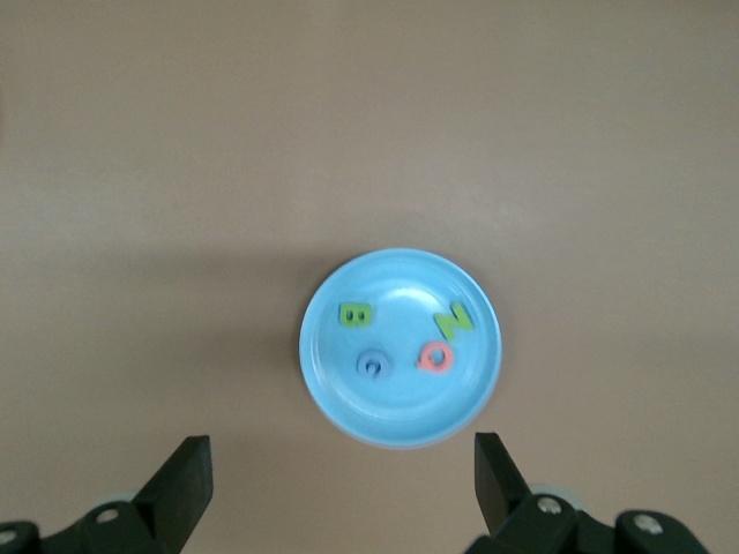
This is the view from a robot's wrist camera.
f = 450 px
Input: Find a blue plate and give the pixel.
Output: [393, 416]
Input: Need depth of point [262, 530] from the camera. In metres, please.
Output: 0.479 m
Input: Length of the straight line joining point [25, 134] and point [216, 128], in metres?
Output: 0.196 m
